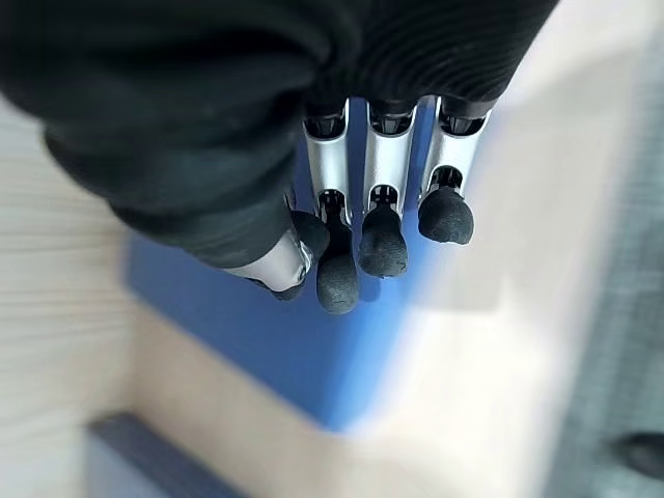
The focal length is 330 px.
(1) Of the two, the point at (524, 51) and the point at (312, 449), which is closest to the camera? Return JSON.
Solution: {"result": "point at (524, 51)"}
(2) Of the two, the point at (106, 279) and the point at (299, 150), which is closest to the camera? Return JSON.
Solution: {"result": "point at (299, 150)"}
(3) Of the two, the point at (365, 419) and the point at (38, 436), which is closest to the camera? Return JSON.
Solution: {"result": "point at (365, 419)"}
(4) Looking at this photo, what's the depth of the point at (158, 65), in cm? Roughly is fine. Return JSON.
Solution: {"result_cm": 4}
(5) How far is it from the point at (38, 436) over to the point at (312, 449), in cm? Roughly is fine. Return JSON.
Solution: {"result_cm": 24}
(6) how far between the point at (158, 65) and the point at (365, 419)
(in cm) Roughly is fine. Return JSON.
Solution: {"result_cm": 20}
